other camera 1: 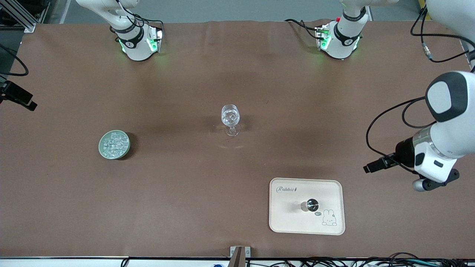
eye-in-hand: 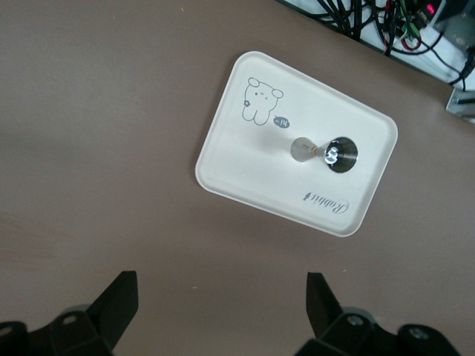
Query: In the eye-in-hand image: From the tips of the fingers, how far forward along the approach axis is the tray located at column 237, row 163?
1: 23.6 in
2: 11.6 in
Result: 2
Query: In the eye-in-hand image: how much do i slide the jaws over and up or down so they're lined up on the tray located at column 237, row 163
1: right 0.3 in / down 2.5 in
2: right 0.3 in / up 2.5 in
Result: 2
